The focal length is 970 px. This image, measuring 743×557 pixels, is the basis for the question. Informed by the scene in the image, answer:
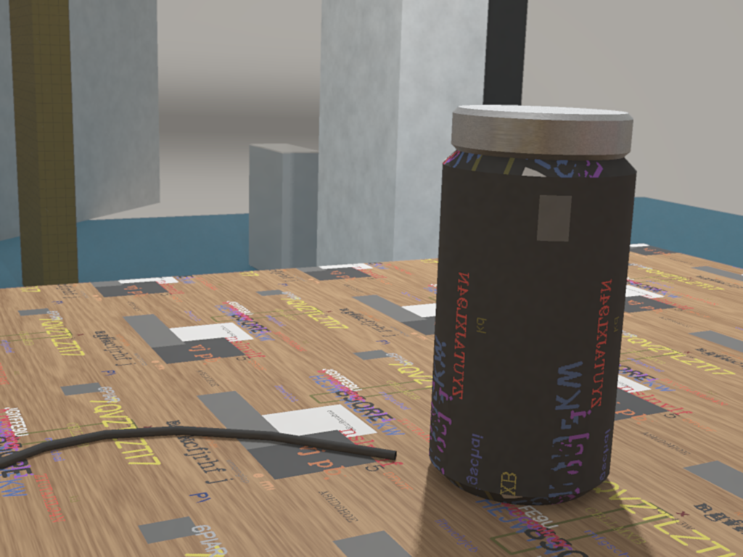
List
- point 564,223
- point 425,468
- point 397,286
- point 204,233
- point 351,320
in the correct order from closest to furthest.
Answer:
1. point 564,223
2. point 425,468
3. point 351,320
4. point 397,286
5. point 204,233

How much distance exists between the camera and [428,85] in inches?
80.46

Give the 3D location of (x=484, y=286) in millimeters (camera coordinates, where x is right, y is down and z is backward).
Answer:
(38, 3, -326)

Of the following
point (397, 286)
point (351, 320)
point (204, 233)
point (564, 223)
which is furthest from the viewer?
point (204, 233)

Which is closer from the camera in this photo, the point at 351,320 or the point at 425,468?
the point at 425,468

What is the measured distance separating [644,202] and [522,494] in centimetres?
613.8

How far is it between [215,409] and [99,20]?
4.763m

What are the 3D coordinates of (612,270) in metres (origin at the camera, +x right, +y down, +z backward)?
(0.082, -0.003, -0.327)

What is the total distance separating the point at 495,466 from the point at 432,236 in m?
1.800

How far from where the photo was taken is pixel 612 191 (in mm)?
319

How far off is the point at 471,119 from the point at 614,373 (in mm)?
103

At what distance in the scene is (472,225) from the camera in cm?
32.6

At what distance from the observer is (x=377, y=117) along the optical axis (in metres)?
2.110

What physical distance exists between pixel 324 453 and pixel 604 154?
0.523ft

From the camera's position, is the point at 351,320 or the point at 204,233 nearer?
the point at 351,320

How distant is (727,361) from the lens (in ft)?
1.717

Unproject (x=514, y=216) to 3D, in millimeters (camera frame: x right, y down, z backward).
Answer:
(47, -20, -316)

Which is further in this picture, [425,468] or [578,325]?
[425,468]

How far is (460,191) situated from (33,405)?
22.0cm

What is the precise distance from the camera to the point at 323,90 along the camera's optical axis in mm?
2356

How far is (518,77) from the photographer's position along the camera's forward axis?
3.439m

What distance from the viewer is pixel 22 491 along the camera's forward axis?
0.341 meters

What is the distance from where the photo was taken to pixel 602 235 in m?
0.320
